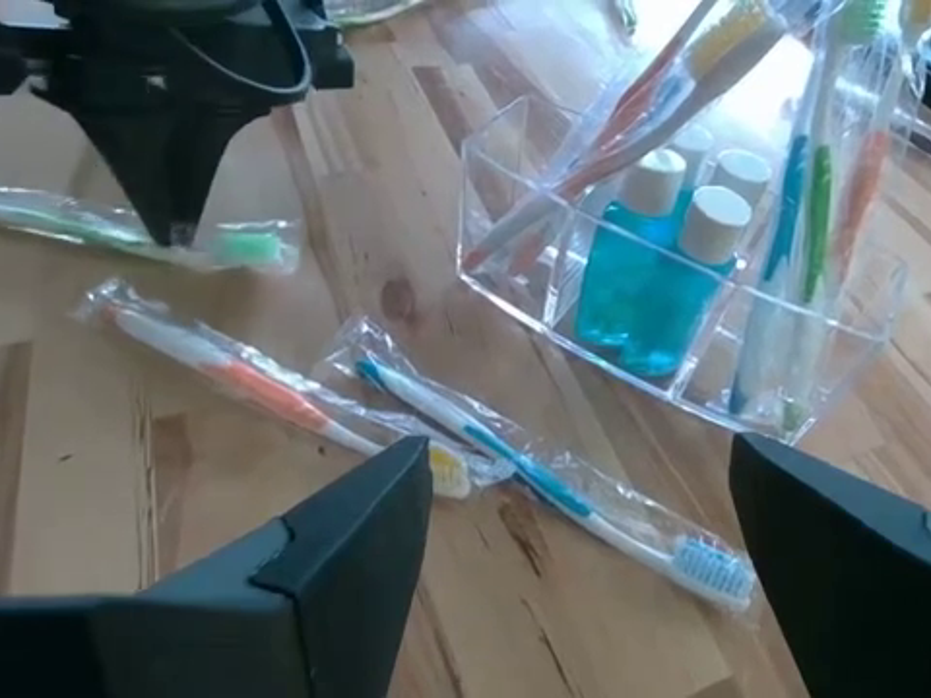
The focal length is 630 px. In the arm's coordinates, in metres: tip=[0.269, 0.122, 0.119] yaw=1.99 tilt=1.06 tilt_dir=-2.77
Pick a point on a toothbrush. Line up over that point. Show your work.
Toothbrush: at (703, 569)
Going straight down, the gripper lands at: (530, 652)
Gap right in the picture: about 0.063 m
Gap up in the picture: about 0.028 m
Picture right, in the arm's axes = (cos(yaw), sin(yaw)) = (cos(1.99), sin(1.99)) = (-0.407, 0.913)
Picture up, in the arm's axes = (-sin(yaw), cos(yaw)) = (-0.913, -0.407)
Move = gap right * picture right + gap up * picture up = 0.063 * (-0.407, 0.913) + 0.028 * (-0.913, -0.407) = (-0.051, 0.046) m
Target = tip + move = (0.269, 0.122) + (-0.051, 0.046) = (0.218, 0.168) m
Length of the move = sqrt((-0.051)^2 + 0.046^2) = 0.069 m
Lined up before the move (within 0.02 m)? 0.069 >= 0.02, so no
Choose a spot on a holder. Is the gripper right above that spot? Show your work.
Holder: at (530, 280)
Going straight down, the gripper lands at: (530, 652)
Gap right in the picture: about -0.001 m
Gap up in the picture: about 0.178 m
Picture right, in the arm's axes = (cos(yaw), sin(yaw)) = (cos(1.99), sin(1.99)) = (-0.407, 0.913)
Picture up, in the arm's axes = (-sin(yaw), cos(yaw)) = (-0.913, -0.407)
Move = gap right * picture right + gap up * picture up = -0.001 * (-0.407, 0.913) + 0.178 * (-0.913, -0.407) = (-0.162, -0.073) m
Target = tip + move = (0.269, 0.122) + (-0.162, -0.073) = (0.107, 0.049) m
Length of the move = sqrt((-0.162)^2 + (-0.073)^2) = 0.178 m
Lined up (within 0.02 m)? 0.178 >= 0.02, so no
